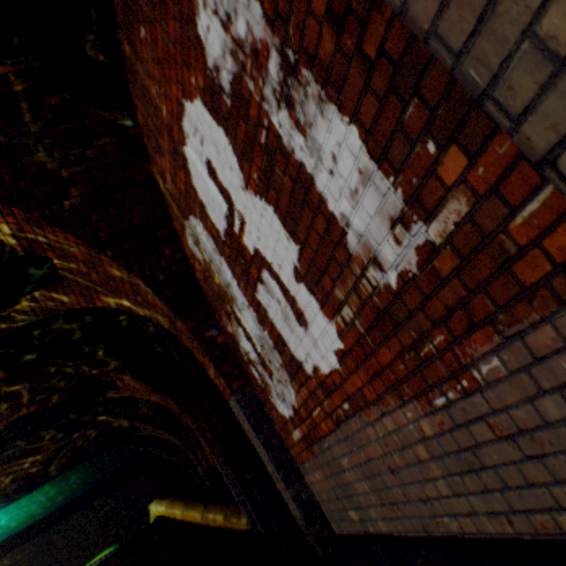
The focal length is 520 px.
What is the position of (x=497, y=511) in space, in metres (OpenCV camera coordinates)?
(0.88, 0.93, 2.11)

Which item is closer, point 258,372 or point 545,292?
point 545,292

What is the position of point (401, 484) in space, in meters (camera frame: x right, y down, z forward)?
(0.68, 1.10, 2.93)

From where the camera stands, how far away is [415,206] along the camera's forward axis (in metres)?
1.68

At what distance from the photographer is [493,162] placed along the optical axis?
1286mm

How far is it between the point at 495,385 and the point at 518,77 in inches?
45.5

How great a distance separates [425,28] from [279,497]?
353 inches

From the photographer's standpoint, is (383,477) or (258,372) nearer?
(383,477)

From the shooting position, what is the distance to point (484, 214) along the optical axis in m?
1.41

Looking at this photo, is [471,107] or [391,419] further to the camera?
[391,419]

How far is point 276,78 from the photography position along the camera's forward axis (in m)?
2.15

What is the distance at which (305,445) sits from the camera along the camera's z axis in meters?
4.50

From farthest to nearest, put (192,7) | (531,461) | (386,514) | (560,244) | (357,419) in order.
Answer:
(386,514) → (357,419) → (192,7) → (531,461) → (560,244)

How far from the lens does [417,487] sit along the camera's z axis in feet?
9.02

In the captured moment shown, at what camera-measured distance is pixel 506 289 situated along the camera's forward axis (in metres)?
1.46

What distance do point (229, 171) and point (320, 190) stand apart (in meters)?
1.10

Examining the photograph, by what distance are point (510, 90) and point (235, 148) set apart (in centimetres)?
216

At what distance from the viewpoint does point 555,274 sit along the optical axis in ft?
4.17

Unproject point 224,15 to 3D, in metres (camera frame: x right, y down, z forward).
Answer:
(-0.26, -1.22, 2.32)

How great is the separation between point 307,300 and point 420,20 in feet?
6.78

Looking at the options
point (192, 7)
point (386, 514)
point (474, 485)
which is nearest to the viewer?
point (474, 485)

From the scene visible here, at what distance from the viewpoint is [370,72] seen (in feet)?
5.17

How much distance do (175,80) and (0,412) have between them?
7659 millimetres
